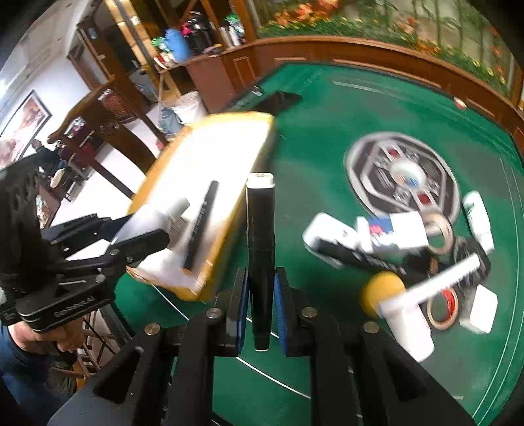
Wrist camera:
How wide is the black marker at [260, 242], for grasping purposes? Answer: ~1.4 cm
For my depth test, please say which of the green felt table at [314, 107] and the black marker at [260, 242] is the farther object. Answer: the green felt table
